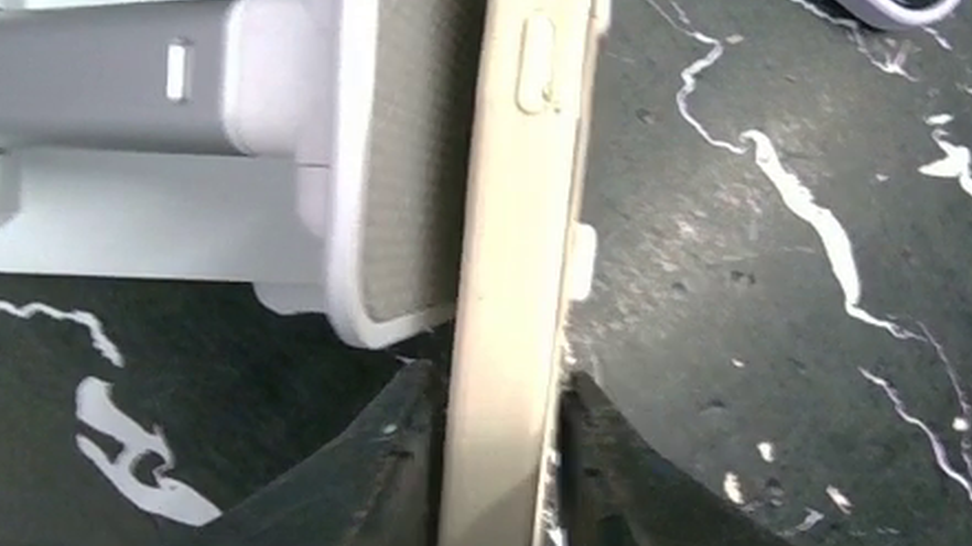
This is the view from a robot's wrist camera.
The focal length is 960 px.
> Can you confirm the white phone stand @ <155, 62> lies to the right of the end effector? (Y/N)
N
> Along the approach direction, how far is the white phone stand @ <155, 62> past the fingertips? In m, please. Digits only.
0.023
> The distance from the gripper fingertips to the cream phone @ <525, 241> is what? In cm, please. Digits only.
4.4
